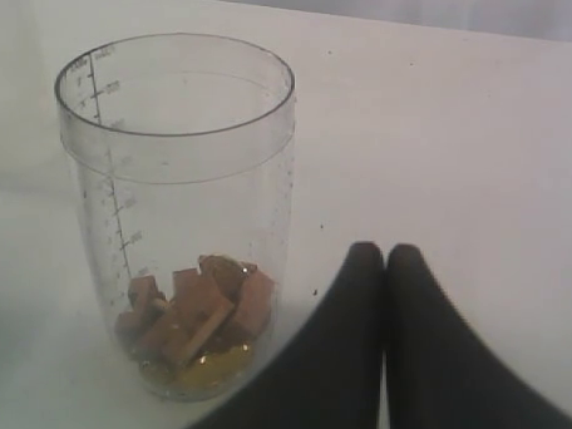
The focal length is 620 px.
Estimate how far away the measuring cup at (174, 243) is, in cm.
26.4
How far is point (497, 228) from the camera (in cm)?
40.9
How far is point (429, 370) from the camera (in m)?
0.07
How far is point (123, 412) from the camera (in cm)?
27.4
